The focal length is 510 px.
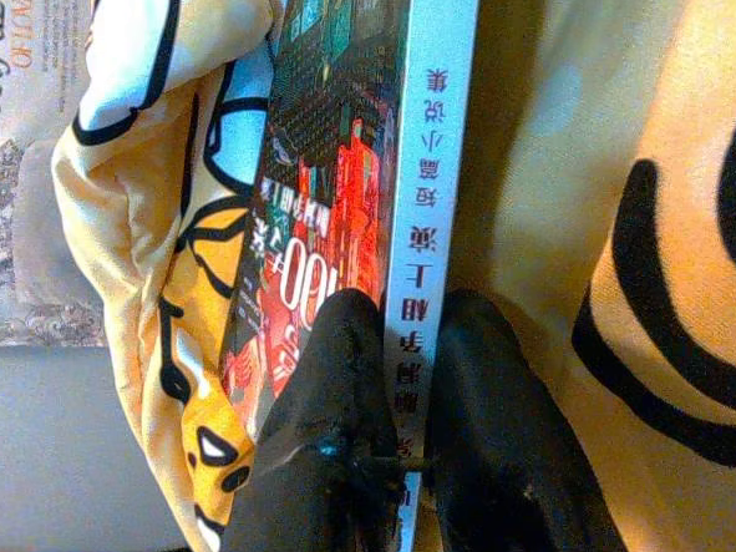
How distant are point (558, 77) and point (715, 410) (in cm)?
6.0

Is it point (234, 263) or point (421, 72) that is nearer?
point (421, 72)

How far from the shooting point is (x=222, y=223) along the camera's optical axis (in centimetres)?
21.7

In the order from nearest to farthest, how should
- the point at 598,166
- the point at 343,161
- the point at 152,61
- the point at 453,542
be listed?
1. the point at 453,542
2. the point at 598,166
3. the point at 343,161
4. the point at 152,61

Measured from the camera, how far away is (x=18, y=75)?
2.496 feet

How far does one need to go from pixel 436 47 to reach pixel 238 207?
0.15 metres

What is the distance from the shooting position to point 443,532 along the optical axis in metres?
0.07

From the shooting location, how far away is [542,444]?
0.06 meters

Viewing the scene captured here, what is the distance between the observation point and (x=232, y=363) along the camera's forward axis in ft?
0.69

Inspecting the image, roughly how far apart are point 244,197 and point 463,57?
153mm

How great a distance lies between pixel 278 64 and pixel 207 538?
195mm

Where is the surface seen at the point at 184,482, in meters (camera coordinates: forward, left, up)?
(0.231, 0.084, -0.095)

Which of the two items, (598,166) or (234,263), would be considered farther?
(234,263)

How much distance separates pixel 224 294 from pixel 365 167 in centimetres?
13.0

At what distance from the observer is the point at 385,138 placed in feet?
0.32

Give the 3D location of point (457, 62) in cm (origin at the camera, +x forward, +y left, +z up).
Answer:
(7.0, -1.2, 3.0)

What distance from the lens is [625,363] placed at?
0.280ft

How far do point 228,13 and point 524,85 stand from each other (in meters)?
0.14

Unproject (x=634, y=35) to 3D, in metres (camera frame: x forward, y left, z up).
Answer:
(0.083, -0.044, 0.040)

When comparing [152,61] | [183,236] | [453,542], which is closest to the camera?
[453,542]

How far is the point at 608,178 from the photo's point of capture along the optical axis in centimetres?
9.0

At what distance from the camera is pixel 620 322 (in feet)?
0.27

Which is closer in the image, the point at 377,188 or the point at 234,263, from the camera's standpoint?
the point at 377,188
